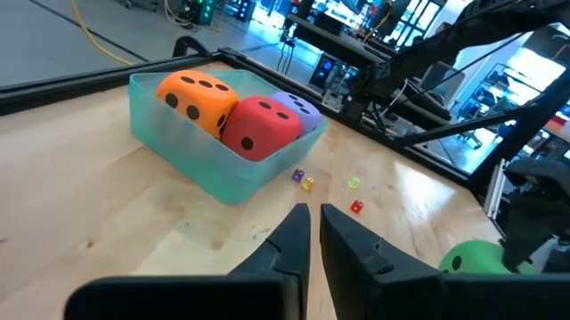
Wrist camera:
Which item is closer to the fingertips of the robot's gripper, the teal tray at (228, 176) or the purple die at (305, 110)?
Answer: the teal tray
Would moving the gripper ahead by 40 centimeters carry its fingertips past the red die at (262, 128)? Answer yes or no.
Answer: yes
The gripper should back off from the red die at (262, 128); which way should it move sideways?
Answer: right
